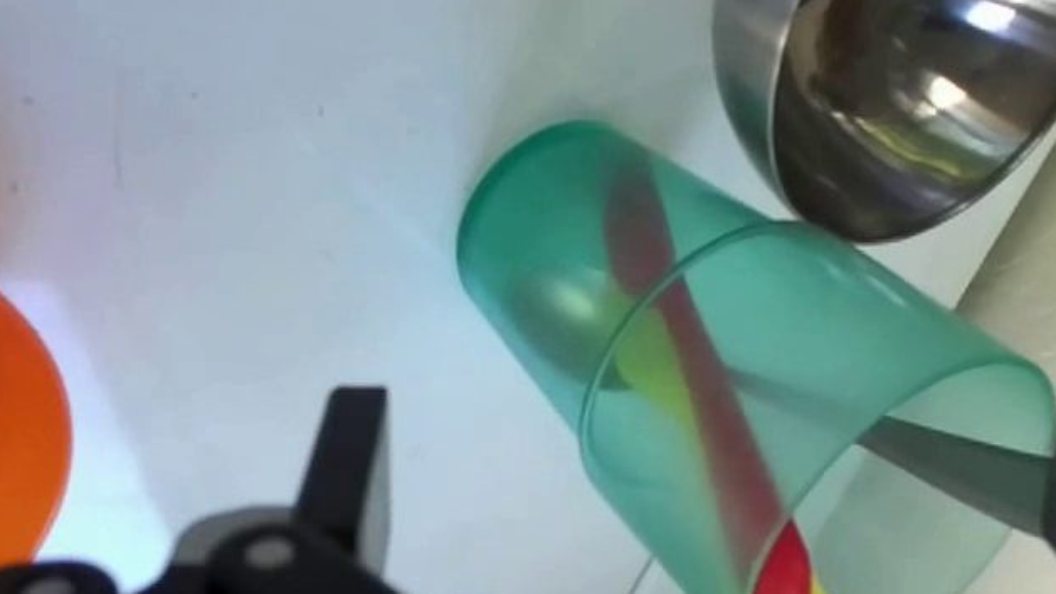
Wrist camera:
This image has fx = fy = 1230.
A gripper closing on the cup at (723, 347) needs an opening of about 8.0 centimetres.
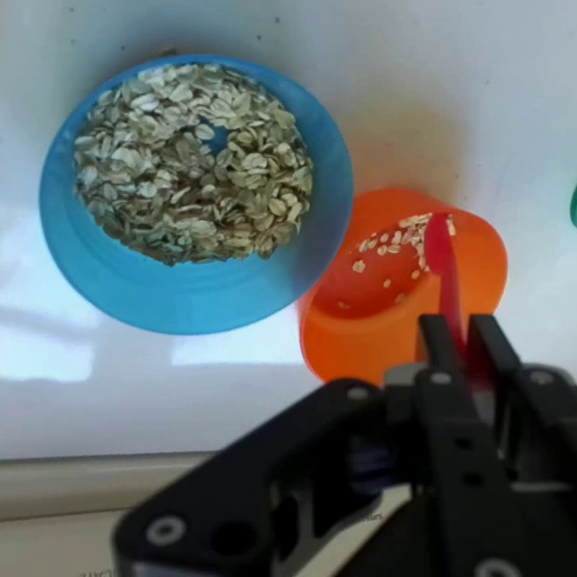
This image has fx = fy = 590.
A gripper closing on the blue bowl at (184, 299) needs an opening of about 12.0 centimetres.
